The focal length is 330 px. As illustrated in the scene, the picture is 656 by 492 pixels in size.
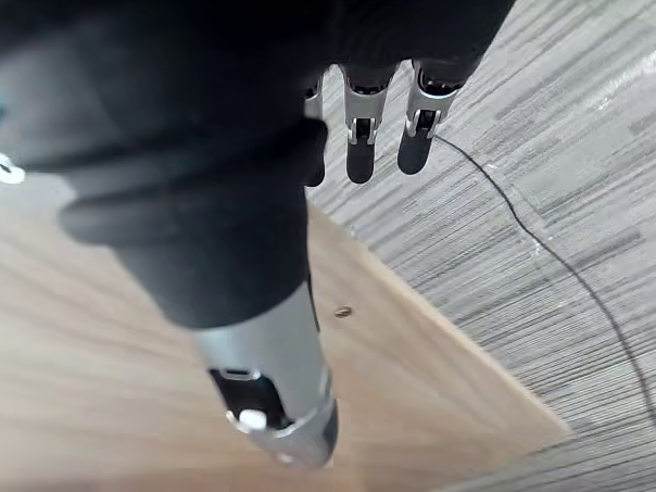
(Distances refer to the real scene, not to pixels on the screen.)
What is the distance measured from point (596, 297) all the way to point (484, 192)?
1.166 feet

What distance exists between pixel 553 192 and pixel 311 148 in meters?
0.865

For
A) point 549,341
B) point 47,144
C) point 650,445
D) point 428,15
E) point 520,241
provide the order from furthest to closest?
point 520,241 > point 549,341 > point 650,445 > point 428,15 > point 47,144

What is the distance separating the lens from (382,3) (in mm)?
64

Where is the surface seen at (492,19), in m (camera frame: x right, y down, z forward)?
(0.037, -0.051, 0.075)

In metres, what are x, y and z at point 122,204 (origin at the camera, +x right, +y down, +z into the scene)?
(-0.033, -0.007, 0.053)

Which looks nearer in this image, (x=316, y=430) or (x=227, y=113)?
(x=227, y=113)

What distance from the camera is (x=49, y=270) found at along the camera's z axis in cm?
15.8

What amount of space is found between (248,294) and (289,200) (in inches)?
0.75

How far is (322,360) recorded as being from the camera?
74 millimetres

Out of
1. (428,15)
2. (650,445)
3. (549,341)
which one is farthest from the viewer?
(549,341)

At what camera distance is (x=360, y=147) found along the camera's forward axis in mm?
182

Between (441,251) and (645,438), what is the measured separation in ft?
1.642

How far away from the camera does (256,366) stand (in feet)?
0.202

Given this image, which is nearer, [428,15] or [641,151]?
[428,15]

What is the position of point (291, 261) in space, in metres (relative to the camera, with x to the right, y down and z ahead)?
(-0.007, 0.003, 0.065)

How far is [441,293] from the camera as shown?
2.619 feet

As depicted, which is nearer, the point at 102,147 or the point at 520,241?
the point at 102,147

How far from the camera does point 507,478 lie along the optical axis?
56.5 cm

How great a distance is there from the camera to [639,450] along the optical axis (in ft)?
1.585

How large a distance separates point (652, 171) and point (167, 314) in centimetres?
89.8

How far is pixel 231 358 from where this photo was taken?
0.199ft

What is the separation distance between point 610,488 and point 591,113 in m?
0.755
